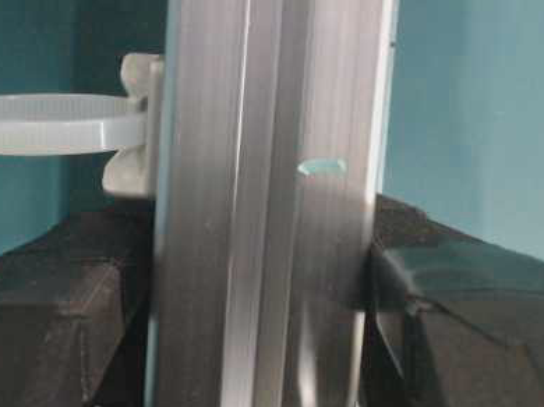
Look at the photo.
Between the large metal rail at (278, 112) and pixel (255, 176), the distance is 0.009 m.
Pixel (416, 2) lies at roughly 0.169 m from the camera.
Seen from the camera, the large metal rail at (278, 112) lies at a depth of 0.111 m.
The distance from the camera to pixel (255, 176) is 0.112 m.
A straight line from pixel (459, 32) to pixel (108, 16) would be 0.067 m long.
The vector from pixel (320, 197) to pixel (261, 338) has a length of 0.020 m.
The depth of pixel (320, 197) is 0.113 m.
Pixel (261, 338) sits 0.116 m from the camera.
